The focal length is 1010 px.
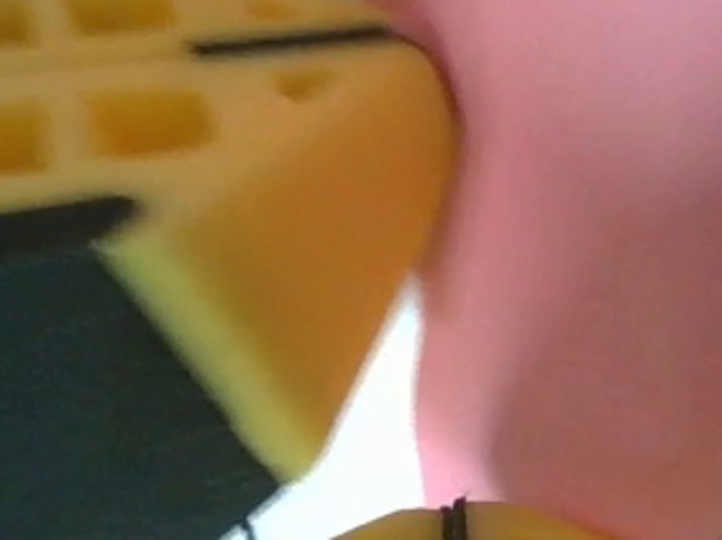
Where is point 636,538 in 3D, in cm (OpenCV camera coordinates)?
(2.7, 2.6, 10.0)

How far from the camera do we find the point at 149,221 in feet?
0.25

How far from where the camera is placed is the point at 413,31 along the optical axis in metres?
0.10

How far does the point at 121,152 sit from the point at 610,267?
1.78 inches

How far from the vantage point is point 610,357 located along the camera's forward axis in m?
0.10

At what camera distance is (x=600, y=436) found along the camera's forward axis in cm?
10.0

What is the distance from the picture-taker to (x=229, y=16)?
10.0 cm

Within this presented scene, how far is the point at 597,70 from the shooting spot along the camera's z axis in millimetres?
86

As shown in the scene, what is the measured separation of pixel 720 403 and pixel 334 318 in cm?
3.5

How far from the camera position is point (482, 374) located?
0.370 ft

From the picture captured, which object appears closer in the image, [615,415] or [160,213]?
[160,213]

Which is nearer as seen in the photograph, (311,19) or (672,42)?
(672,42)

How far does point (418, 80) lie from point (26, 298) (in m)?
0.04

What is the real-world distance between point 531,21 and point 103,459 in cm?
5.3

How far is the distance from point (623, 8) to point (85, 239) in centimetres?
4.7

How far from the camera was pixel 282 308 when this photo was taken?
0.280 feet

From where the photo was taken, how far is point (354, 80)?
0.301 ft

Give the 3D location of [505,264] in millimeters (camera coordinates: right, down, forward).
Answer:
(15, -1, 104)

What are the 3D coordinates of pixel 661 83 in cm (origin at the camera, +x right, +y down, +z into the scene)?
(2.5, -1.5, 8.1)
